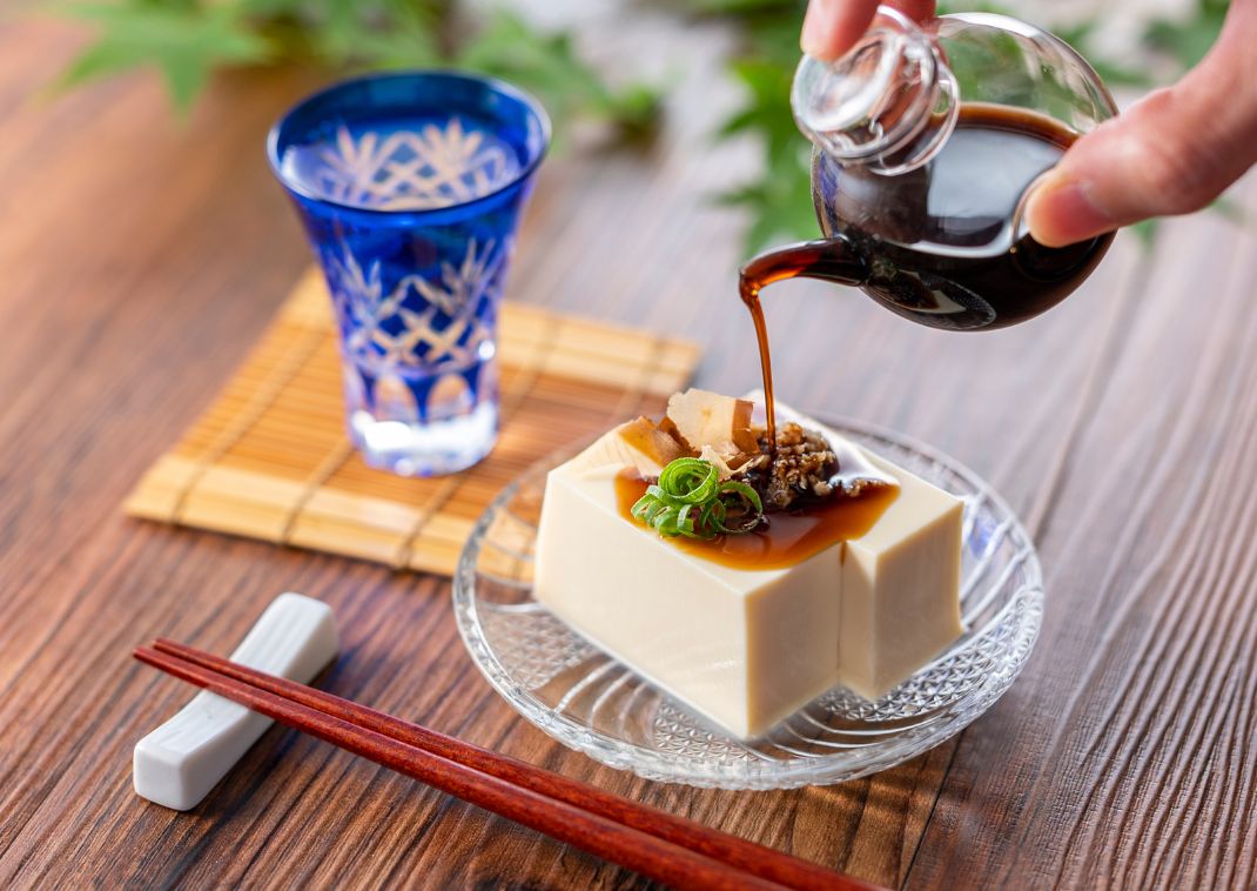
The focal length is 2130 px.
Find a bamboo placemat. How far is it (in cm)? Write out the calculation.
Pixel: (353, 502)
Endpoints: (126, 502), (694, 367)
Size in the image = √((694 − 126)² + (502 − 367)²) = 584 px
Physical size ≈ 16.5 cm
Depth = focal length × physical size / size in the image = 2130 × 16.5 / 584 = 60.2 cm
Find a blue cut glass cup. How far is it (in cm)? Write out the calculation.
Pixel: (414, 249)
Endpoints: (410, 72), (425, 473)
Size in the image = √((425 − 410)² + (473 − 72)²) = 401 px
Physical size ≈ 10.9 cm
Depth = focal length × physical size / size in the image = 2130 × 10.9 / 401 = 57.9 cm
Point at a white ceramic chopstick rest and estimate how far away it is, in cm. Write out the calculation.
Pixel: (228, 722)
Endpoints: (149, 799), (325, 605)
Size in the image = √((325 − 149)² + (799 − 605)²) = 262 px
Physical size ≈ 6.0 cm
Depth = focal length × physical size / size in the image = 2130 × 6.0 / 262 = 48.8 cm
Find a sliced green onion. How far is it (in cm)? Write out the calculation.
Pixel: (698, 502)
Endpoints: (639, 498), (764, 507)
Size in the image = √((764 − 639)² + (507 − 498)²) = 125 px
Physical size ≈ 2.9 cm
Depth = focal length × physical size / size in the image = 2130 × 2.9 / 125 = 49.4 cm
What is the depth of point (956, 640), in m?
0.510
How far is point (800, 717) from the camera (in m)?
0.493
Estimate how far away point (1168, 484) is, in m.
0.577
